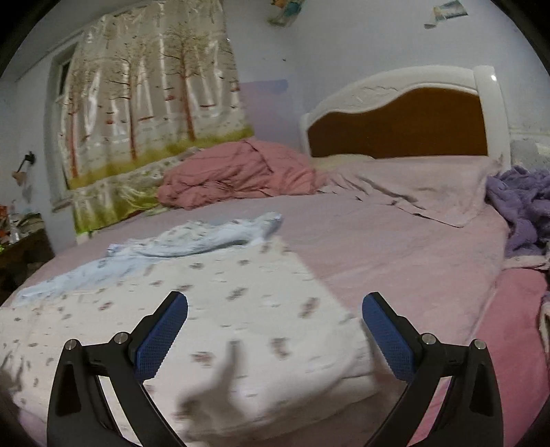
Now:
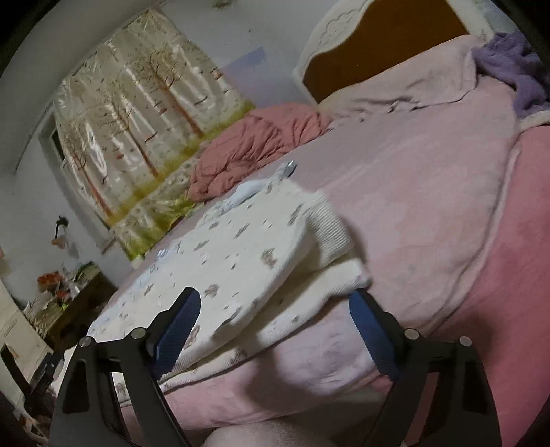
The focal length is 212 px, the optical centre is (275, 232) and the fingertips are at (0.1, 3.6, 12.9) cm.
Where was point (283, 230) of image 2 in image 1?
[294, 320]
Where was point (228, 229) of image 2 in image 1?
[218, 282]
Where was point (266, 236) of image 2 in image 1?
[273, 318]
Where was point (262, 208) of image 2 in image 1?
[262, 275]
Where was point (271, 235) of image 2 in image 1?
[279, 319]
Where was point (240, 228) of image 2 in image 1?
[235, 289]
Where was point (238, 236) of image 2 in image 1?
[234, 299]
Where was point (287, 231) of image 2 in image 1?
[300, 325]
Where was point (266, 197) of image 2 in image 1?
[264, 261]
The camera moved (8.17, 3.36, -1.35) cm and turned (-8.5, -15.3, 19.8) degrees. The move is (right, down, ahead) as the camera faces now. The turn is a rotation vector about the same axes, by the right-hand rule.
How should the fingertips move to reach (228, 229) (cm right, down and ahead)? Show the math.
Same point in image 1: (218, 282)
Lens distortion: small
With the camera's turn undone = (218, 282) rotated by (8.5, 15.3, -19.8) degrees = (289, 255)
Shift in x = 289 - 228 = 61 px
Pixels from centre = 289 - 275 = 14 px
Depth = (focal length × move right - pixels from centre × move ahead) / shift = (212 × 8.17 - 14 × (-1.35)) / 61 = (1732.04 - (-18.9)) / 61 = 1750.94 / 61 = 28.7 cm
Right of the camera = (x - centre x) × depth / focal length = (228 - 275) × 28.7 / 212 = -6.4 cm
Down from the camera = (y - centre y) × depth / focal length = (229 - 232) × 28.7 / 212 = -0.4 cm
From the fingertips = (right, down, depth) - fingertips = (-6.4, -0.4, 28.7) - (0.1, 3.6, 12.9) = (-6.5, -4.0, 15.8) cm
Would closing now pinch that exact spot? no
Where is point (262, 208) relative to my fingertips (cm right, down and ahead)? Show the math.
Same point in image 1: (262, 275)
Lens distortion: small
With the camera's turn undone = (262, 275) rotated by (8.5, 15.3, -19.8) degrees = (328, 236)
Shift in x = 328 - 262 = 66 px
Pixels from centre = 328 - 275 = 53 px
Depth = (focal length × move right - pixels from centre × move ahead) / shift = (212 × 8.17 - 53 × (-1.35)) / 66 = (1732.04 - (-71.55)) / 66 = 1803.59 / 66 = 27.3 cm
Right of the camera = (x - centre x) × depth / focal length = (262 - 275) × 27.3 / 212 = -1.7 cm
Down from the camera = (y - centre y) × depth / focal length = (208 - 232) × 27.3 / 212 = -3.1 cm
From the fingertips = (right, down, depth) - fingertips = (-1.7, -3.1, 27.3) - (0.1, 3.6, 12.9) = (-1.8, -6.7, 14.4) cm
Would closing now pinch that exact spot? no
